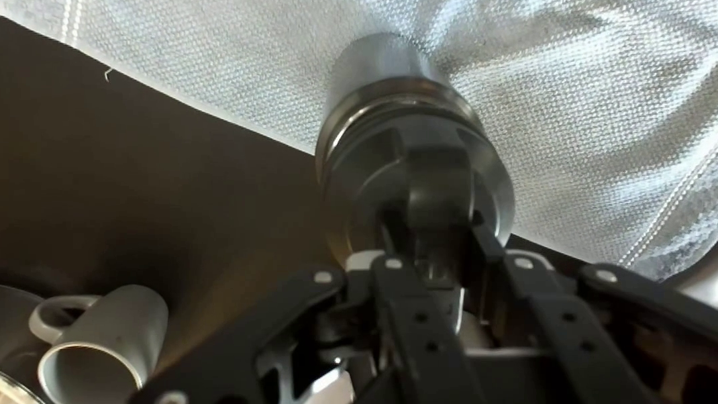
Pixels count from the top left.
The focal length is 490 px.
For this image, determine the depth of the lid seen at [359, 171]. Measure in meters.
Roughly 0.19 metres.
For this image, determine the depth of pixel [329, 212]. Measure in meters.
Roughly 0.21 metres.
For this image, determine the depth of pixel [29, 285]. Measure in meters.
Roughly 0.50 metres.
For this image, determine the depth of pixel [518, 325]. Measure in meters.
Roughly 0.11 metres.
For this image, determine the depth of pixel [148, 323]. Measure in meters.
Roughly 0.46 metres.
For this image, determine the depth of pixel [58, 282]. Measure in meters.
Roughly 0.50 metres.
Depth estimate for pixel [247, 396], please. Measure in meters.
Roughly 0.09 metres.
